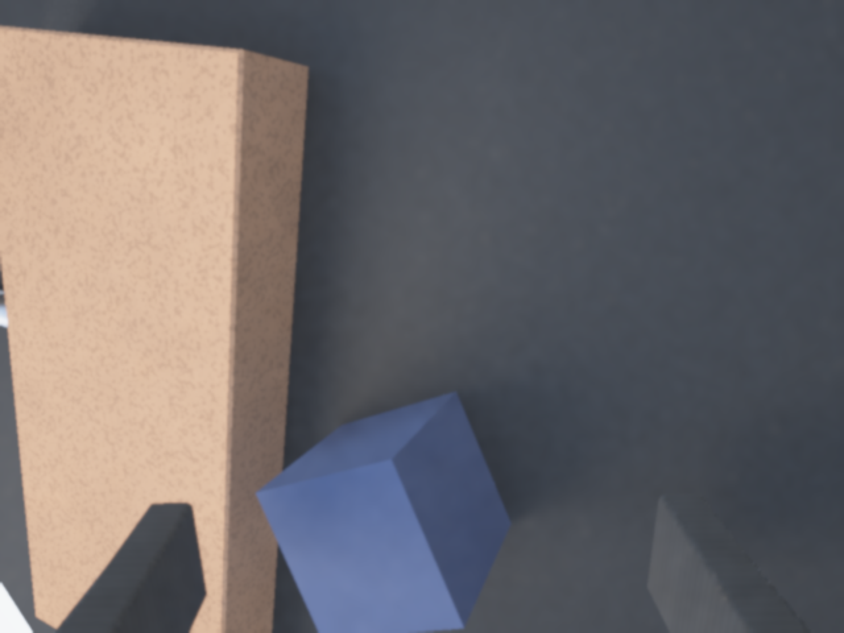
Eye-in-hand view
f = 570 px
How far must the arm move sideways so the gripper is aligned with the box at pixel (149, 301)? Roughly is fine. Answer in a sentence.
The TCP must translate sideways to align with the box at pixel (149, 301), by 7 cm to the left.

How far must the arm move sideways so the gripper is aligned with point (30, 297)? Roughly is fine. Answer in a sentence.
The TCP must translate sideways to align with point (30, 297), by 11 cm to the left.

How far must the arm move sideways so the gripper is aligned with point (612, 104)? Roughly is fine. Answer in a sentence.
The TCP must translate sideways to align with point (612, 104), by 4 cm to the right.

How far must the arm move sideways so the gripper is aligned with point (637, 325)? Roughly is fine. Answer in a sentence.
The TCP must translate sideways to align with point (637, 325), by 4 cm to the right.

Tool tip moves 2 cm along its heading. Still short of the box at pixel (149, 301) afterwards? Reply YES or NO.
YES

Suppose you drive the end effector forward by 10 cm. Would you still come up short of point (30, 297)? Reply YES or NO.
NO

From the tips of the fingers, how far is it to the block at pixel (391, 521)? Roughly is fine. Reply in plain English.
Straight-line range from the fingertips to the block at pixel (391, 521): 1 cm.

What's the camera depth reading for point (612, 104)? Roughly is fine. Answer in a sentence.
The estimated depth of point (612, 104) from the camera is 11 cm.

